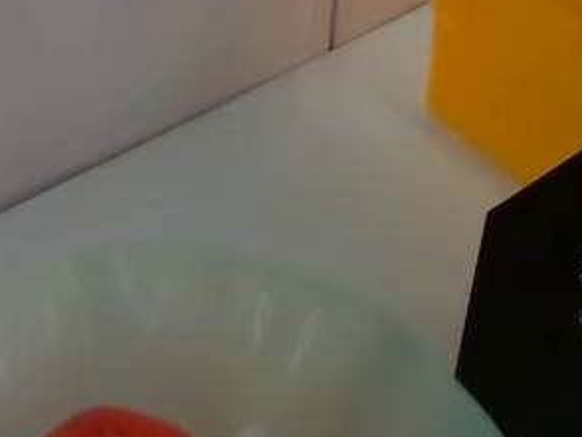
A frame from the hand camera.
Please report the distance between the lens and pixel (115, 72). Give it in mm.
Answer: 508mm
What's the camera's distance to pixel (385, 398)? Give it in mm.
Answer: 389mm
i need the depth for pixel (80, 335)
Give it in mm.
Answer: 408mm
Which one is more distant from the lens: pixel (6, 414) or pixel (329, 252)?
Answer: Pixel (329, 252)
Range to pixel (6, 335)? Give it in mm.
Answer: 399mm
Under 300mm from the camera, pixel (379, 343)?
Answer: No
